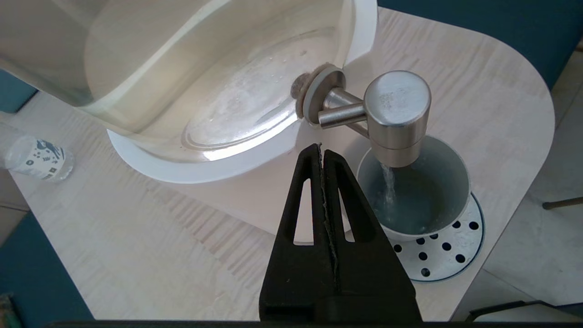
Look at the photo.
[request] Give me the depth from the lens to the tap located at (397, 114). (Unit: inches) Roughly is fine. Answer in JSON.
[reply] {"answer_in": 5}
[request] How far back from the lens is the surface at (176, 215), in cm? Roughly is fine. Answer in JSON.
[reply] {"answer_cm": 48}
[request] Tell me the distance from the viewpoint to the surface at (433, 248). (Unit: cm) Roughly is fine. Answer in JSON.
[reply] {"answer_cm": 30}
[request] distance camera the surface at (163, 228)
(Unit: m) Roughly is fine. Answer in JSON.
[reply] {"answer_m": 0.48}
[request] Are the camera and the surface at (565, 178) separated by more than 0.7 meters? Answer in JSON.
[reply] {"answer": true}
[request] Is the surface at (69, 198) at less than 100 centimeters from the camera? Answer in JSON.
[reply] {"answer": true}
